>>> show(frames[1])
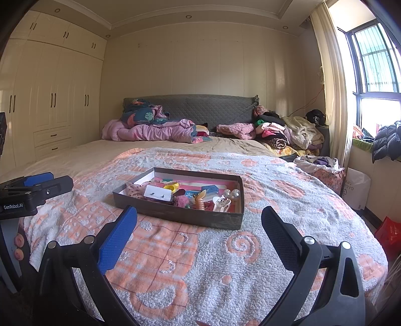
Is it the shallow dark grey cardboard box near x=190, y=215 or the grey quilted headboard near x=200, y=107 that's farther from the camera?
The grey quilted headboard.
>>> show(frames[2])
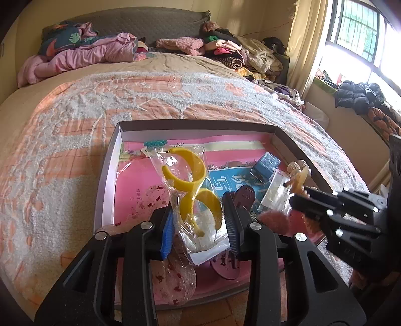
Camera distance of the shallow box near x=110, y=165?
Roughly 6.2 in.
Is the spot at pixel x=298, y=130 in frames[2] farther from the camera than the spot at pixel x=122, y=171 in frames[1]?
No.
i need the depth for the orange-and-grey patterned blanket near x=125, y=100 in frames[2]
Roughly 13.3 in.
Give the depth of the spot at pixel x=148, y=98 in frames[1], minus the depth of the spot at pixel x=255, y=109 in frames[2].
72.8 in.
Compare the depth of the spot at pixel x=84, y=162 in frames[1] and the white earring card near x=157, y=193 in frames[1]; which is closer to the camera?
The white earring card near x=157, y=193 in frames[1].
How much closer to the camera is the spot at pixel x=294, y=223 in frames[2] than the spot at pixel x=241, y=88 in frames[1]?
81.3 in.
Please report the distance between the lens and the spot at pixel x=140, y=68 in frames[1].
Roughly 88.6 in.
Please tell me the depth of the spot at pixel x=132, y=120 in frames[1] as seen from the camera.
Roughly 59.9 in.
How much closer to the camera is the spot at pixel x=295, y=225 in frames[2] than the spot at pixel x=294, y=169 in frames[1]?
21.4 in.
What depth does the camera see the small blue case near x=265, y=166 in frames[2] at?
Roughly 8.1 in.
